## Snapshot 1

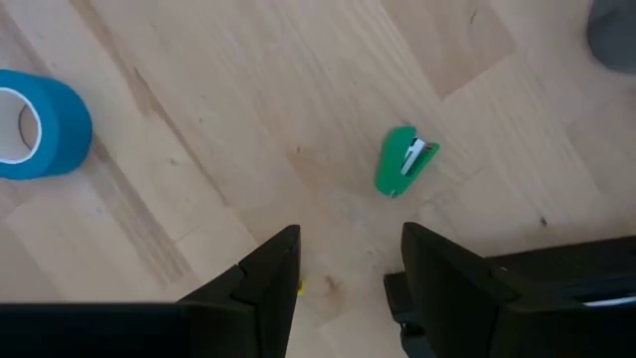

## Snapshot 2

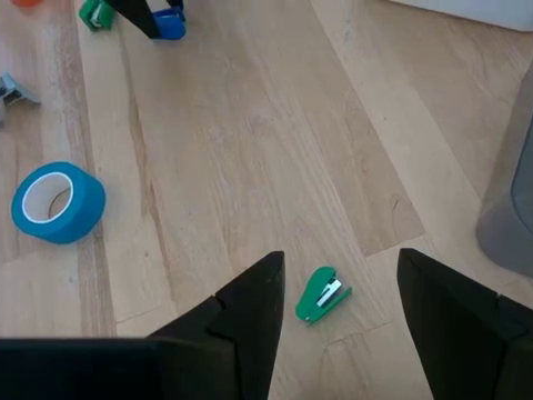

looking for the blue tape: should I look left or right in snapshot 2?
Left.

